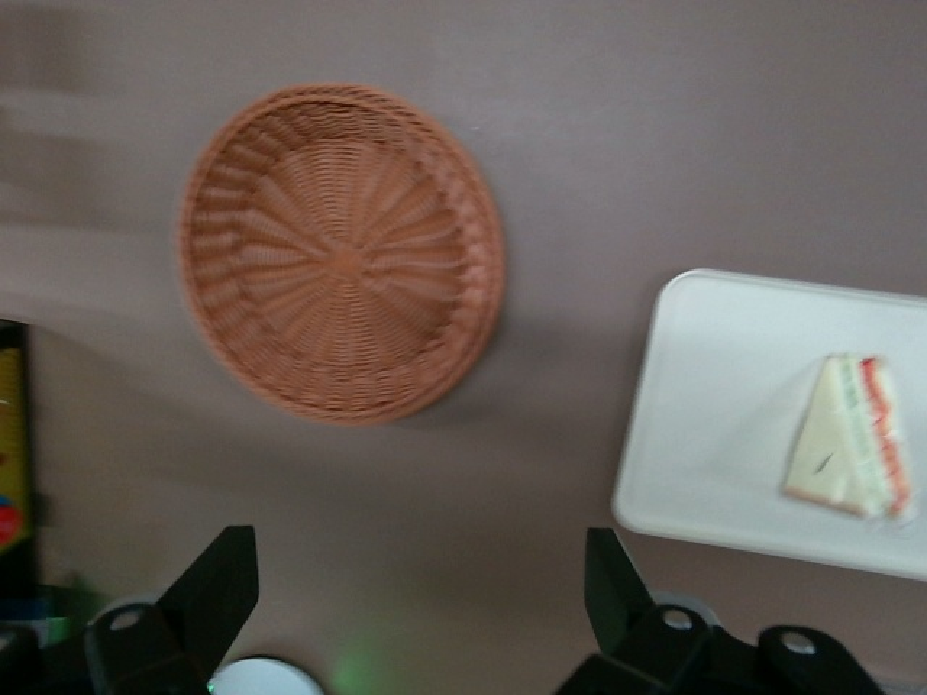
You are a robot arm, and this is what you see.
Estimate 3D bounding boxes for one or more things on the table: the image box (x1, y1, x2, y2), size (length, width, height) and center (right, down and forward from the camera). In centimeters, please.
1. brown wicker basket: [180, 84, 504, 424]; [28.1, 28.1, 6.0]; [-10.7, -7.7, 51.1] cm

